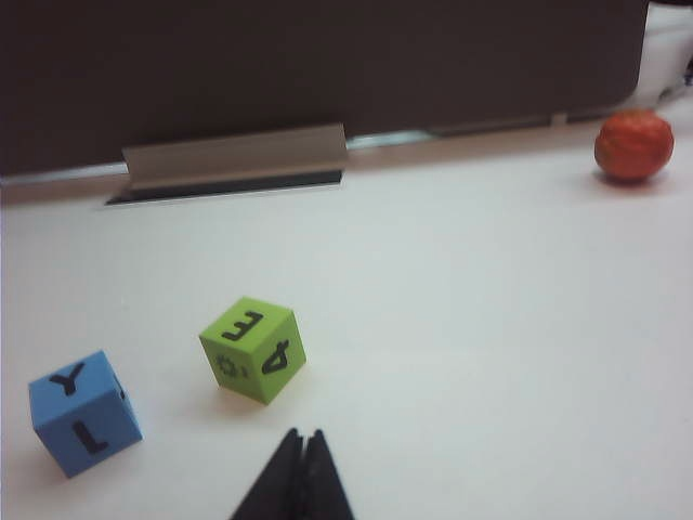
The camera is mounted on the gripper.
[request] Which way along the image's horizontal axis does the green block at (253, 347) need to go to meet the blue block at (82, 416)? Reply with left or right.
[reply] left
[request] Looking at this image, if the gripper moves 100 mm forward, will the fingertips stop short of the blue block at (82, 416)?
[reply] yes
